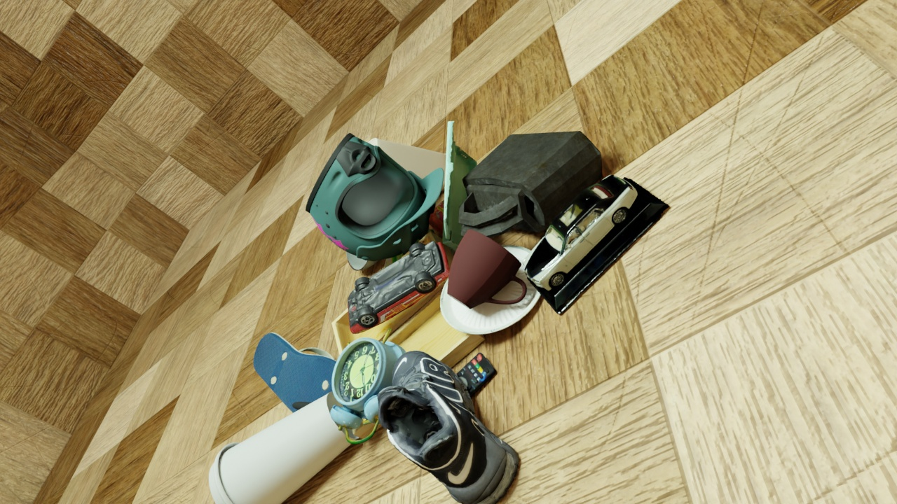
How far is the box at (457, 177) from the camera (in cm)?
105.3
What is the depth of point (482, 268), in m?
0.82
